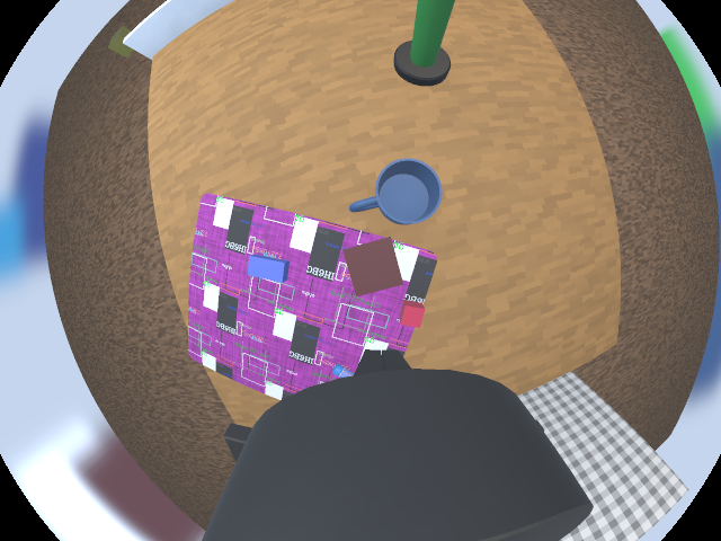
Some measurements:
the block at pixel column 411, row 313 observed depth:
340 millimetres
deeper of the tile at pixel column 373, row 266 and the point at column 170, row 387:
The point at column 170, row 387
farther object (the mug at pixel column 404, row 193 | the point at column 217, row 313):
The point at column 217, row 313
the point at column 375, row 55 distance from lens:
306 millimetres
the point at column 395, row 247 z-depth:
355 millimetres
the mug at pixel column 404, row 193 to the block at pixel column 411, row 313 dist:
169 millimetres
